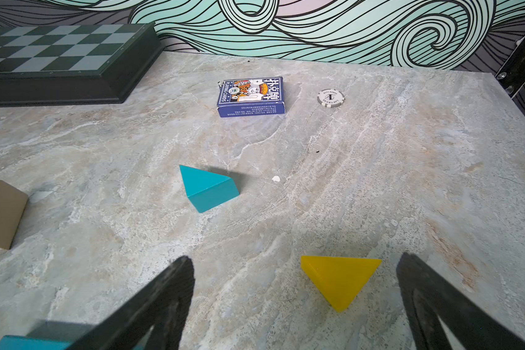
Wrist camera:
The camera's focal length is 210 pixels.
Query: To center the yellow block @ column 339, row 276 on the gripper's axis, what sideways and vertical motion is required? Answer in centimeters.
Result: You'd move 3.3 centimeters to the right and 4.6 centimeters down.
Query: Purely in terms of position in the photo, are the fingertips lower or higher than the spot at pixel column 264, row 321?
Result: The fingertips are higher in the photo.
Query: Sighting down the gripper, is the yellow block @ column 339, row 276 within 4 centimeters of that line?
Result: no
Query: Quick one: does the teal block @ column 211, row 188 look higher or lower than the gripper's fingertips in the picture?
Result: In the picture, the teal block @ column 211, row 188 appears higher than the gripper's fingertips.
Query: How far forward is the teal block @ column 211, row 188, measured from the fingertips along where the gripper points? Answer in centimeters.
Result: Around 9.8 centimeters forward.
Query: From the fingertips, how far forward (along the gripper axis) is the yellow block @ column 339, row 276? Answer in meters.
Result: 0.038 meters more.
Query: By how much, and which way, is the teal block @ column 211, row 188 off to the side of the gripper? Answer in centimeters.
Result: Probably 7.5 centimeters to the left.
